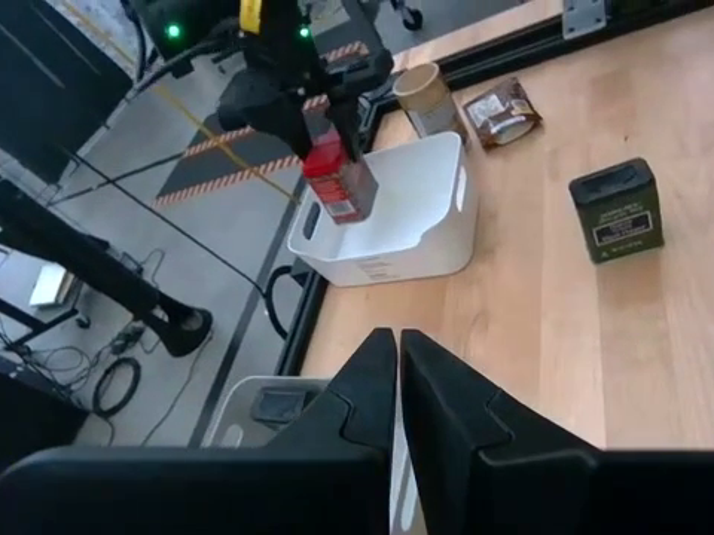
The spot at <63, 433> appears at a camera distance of two hundred eleven centimetres.
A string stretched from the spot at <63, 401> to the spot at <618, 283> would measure two hundred thirty-nine centimetres.
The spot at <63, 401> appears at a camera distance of two hundred thirteen centimetres.
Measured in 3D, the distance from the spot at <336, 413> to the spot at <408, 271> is forty-five centimetres.
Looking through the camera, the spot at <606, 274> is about forty-two centimetres away.
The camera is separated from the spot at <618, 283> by forty-one centimetres.
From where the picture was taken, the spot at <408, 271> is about fifty-two centimetres away.
